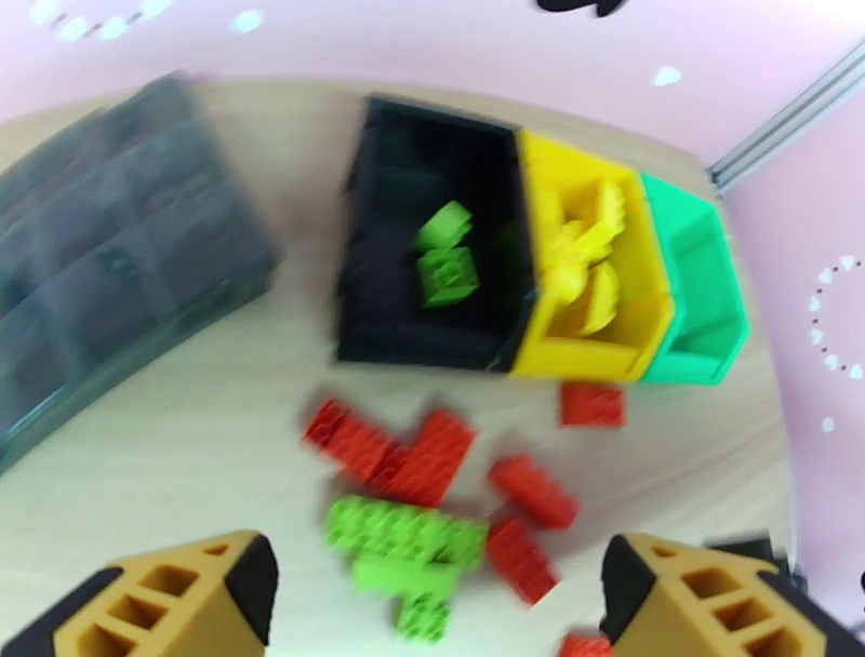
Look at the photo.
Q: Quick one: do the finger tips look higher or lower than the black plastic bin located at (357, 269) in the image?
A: The finger tips are lower in the image.
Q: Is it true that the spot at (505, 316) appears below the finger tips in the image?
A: No.
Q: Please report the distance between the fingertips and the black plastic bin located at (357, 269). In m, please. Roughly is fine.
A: The gap is 0.18 m.
